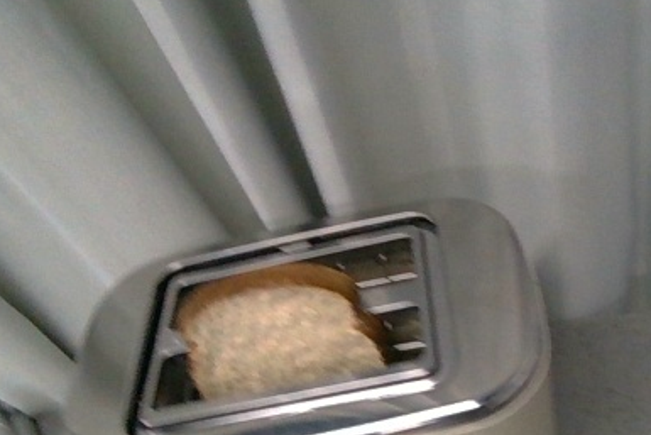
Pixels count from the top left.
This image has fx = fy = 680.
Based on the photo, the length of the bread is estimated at 9.2 cm.
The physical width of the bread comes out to 6.0 cm.
